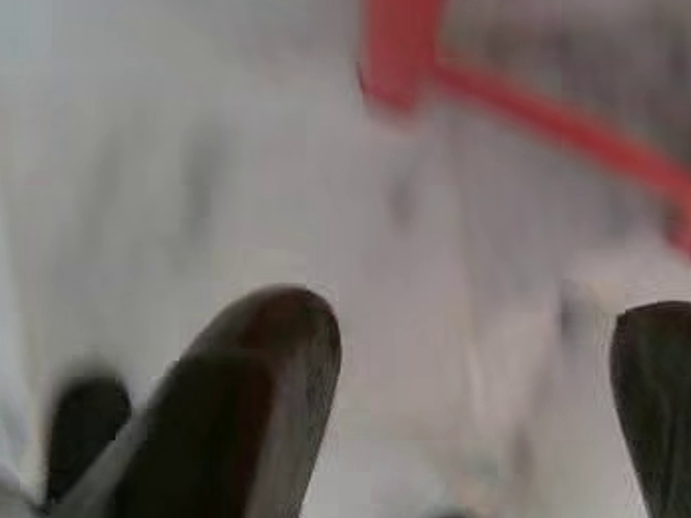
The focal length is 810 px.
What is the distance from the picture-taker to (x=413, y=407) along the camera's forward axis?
62.4 centimetres

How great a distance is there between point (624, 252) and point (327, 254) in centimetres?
23.8

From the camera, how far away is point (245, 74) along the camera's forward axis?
0.673 metres

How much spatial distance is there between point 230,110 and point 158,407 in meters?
0.620

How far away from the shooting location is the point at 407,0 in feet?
1.486

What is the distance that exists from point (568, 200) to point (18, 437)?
0.482 m

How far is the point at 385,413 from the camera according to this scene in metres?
0.626

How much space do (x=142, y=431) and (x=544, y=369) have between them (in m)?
0.575

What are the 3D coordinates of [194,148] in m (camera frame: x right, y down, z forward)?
(-0.123, -0.092, 0.673)

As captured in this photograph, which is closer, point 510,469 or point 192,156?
point 510,469

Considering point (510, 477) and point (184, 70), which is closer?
point (510, 477)

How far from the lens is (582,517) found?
0.597m

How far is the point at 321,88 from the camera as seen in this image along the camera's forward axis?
0.661m

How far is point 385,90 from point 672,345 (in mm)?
533

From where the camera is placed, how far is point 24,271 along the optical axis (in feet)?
2.221

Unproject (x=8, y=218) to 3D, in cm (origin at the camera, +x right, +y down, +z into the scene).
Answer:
(-27.4, -3.4, 68.4)

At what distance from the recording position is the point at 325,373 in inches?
3.90

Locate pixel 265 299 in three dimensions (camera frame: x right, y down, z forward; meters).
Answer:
(-0.009, 0.005, 0.093)

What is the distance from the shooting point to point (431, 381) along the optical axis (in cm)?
62.4

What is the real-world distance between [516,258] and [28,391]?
0.408 meters

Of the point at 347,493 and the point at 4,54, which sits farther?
the point at 4,54
